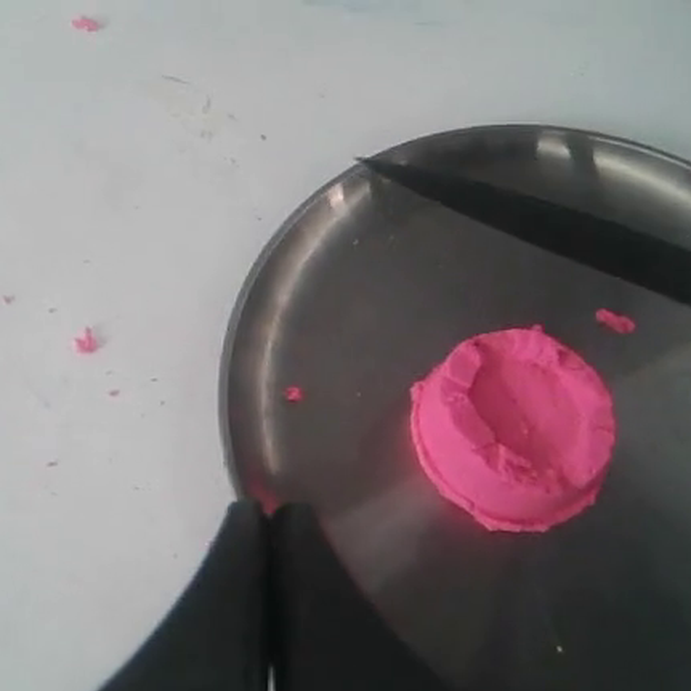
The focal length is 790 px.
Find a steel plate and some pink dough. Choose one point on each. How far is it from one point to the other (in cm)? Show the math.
Steel plate: at (613, 634), depth ≈ 27.1 cm
Pink dough: at (513, 424), depth ≈ 27.7 cm
Offset in the image plane ≈ 7.7 cm
Depth offset = 27.7 - 27.1 = 0.6 cm
Distance = √(offset in the image plane² + depth offset²) = √(7.7² + 0.6²) = 7.7 cm
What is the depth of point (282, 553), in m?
0.097
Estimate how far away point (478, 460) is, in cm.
26.8
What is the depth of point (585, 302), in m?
0.335
